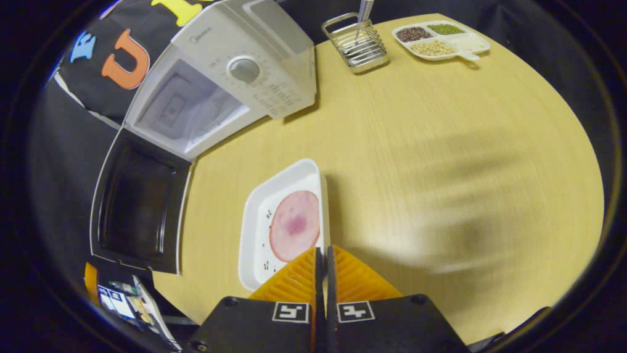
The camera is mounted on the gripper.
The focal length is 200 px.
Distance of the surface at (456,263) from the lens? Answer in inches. 4.9 in.
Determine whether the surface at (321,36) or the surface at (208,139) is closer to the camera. The surface at (208,139).
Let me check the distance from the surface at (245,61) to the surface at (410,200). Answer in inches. 10.2 in.
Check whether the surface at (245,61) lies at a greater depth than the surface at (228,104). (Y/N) N.
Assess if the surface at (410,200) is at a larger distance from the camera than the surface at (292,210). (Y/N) N.
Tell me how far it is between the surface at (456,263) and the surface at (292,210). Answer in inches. 7.0 in.
